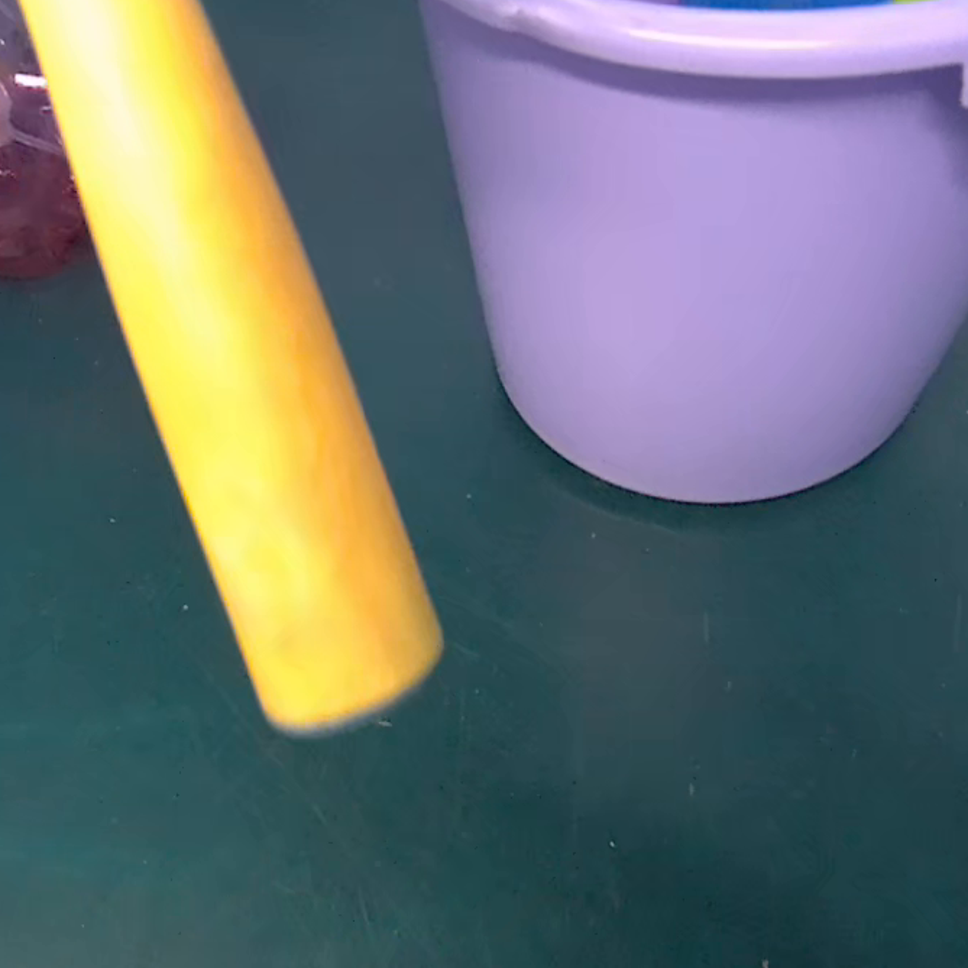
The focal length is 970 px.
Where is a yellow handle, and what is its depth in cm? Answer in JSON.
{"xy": [200, 245], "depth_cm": 11.7}
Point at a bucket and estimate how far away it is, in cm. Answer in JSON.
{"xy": [750, 191], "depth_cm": 21.8}
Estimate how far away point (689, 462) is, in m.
0.313
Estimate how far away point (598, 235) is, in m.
0.249
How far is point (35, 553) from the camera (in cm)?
37.3
